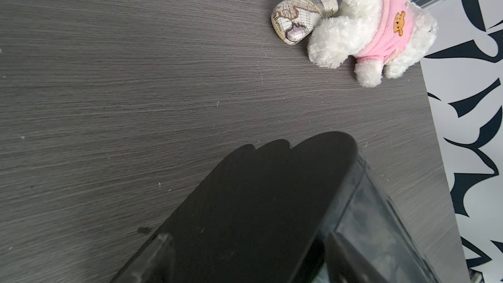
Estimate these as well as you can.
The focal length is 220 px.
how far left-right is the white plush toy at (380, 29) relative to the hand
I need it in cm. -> Right 23.6 cm.
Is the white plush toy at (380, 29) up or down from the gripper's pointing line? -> Up.
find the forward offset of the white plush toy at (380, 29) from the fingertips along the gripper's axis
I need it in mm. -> 349 mm.
